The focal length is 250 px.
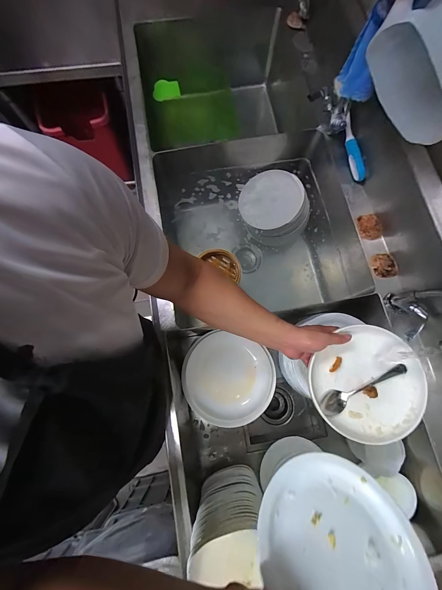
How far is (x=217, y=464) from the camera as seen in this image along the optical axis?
70.2 centimetres

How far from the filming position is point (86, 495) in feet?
0.724

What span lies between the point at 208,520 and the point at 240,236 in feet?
2.272

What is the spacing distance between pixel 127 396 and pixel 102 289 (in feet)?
0.380

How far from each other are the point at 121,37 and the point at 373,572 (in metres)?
1.362

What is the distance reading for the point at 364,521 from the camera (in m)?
0.363

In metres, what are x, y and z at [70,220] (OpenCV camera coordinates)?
(-0.116, -0.057, 0.190)

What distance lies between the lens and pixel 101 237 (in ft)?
0.705

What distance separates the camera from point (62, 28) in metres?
0.838

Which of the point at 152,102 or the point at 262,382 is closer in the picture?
the point at 262,382

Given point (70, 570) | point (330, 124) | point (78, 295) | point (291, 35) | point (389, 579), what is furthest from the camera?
point (291, 35)

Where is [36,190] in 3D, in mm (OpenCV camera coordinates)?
(-132, -75, 176)

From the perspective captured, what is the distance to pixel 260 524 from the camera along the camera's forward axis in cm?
35.2

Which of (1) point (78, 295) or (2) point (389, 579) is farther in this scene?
(2) point (389, 579)

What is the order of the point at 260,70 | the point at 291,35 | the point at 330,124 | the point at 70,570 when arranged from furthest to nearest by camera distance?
the point at 260,70 → the point at 291,35 → the point at 330,124 → the point at 70,570

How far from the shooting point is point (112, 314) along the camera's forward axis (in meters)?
0.243

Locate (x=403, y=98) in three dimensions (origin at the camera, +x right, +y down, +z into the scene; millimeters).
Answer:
(348, -376, 470)

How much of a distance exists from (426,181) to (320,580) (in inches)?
28.03

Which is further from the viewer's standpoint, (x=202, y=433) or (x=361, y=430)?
(x=202, y=433)

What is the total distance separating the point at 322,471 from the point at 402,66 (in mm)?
685

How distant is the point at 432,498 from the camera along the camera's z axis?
1.893 ft

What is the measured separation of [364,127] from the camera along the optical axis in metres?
0.702

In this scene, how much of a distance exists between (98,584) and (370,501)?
38.4 centimetres
